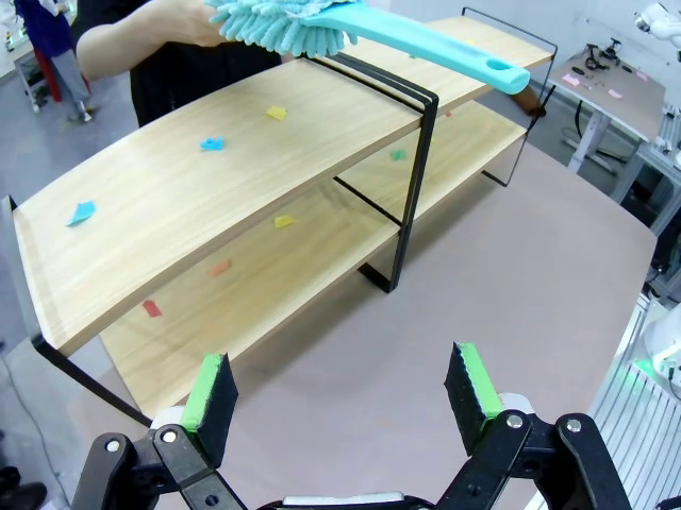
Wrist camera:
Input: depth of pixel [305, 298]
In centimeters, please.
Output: Roughly 45 cm.
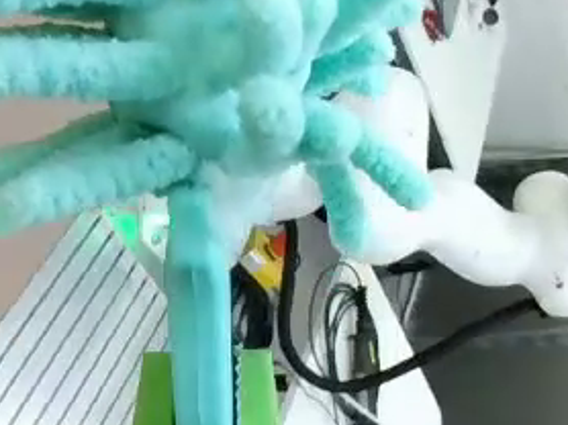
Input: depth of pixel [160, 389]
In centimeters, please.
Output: Roughly 13 cm.
